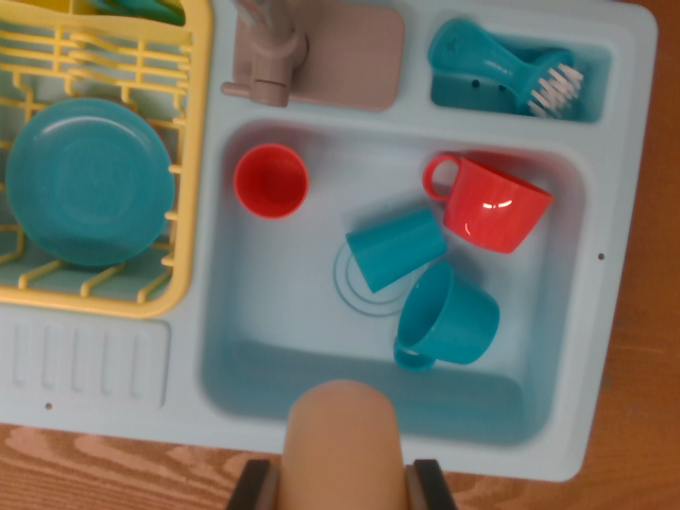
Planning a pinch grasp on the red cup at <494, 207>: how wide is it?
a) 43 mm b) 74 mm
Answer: a
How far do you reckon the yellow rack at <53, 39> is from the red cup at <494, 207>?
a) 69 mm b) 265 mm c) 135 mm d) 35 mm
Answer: b
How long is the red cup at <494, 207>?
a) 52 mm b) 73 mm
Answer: b
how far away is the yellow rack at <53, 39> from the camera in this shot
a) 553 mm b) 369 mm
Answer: b
